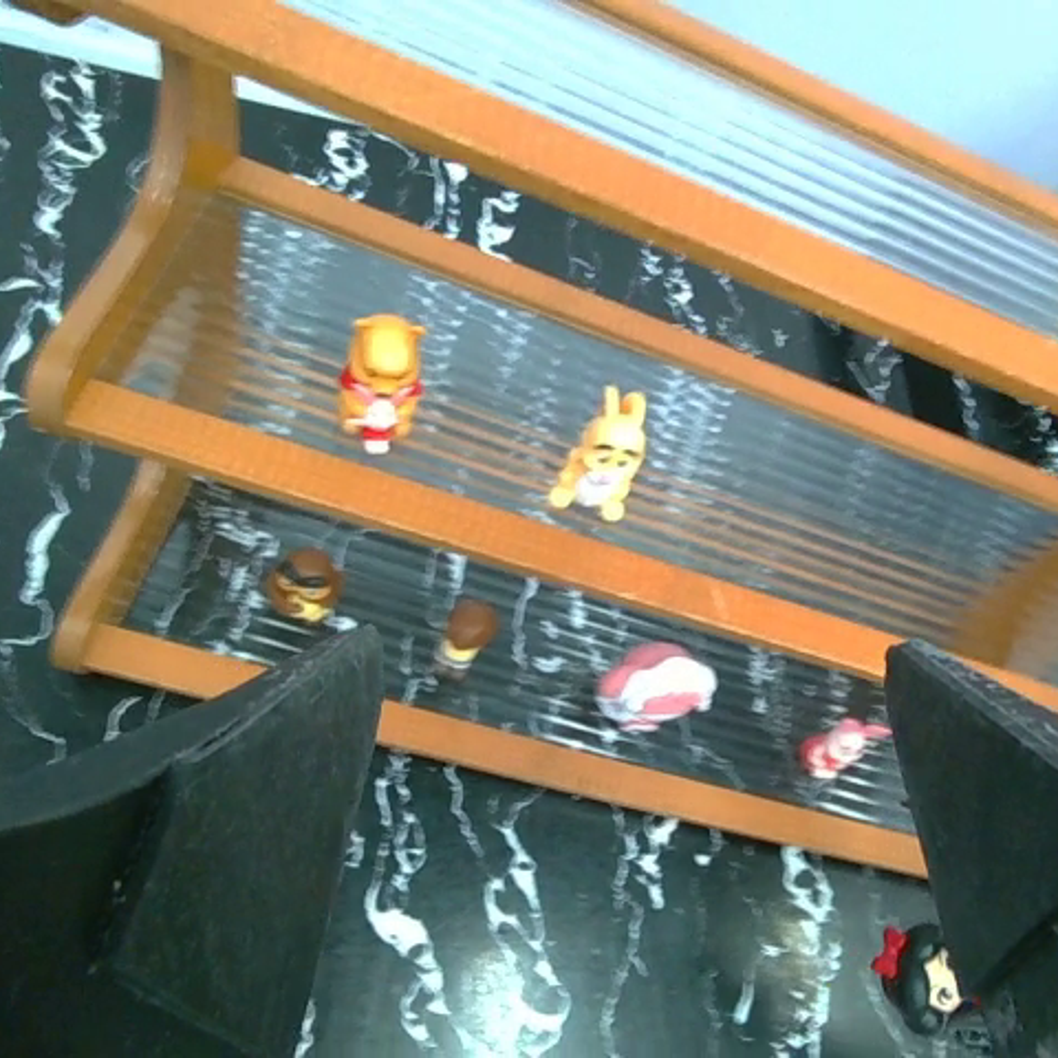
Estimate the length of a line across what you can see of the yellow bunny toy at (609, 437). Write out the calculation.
True size ≈ 4.6 cm
Endpoints: (586, 506), (623, 398)
Size in pixels = √((623 − 586)² + (506 − 398)²) = 114 px
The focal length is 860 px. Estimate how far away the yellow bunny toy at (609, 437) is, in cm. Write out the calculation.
Depth = focal length × true size / size in pixels = 860 × 4.6 / 114 = 34.7 cm
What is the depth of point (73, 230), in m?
0.487
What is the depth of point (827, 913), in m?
0.467
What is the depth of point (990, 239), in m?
0.291
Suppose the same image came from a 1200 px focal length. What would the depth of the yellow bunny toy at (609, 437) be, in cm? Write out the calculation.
Depth = focal length × true size / size in pixels = 1200 × 4.6 / 114 = 48.4 cm
